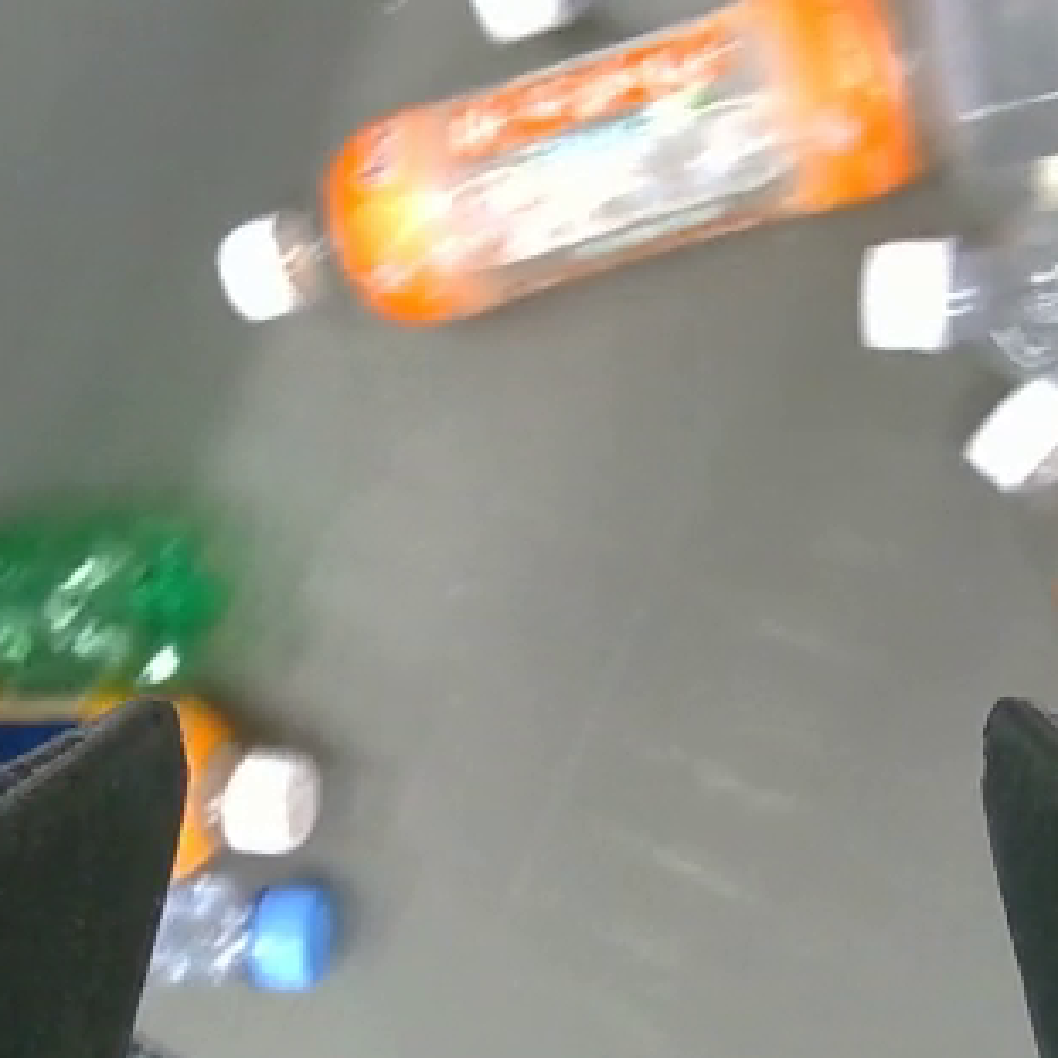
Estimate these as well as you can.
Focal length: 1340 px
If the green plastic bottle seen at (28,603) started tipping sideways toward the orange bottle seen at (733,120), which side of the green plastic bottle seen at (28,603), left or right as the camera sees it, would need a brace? right
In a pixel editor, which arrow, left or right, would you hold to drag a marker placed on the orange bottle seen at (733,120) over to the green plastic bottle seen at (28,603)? left
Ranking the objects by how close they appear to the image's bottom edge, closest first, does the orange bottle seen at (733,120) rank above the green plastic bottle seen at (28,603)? no
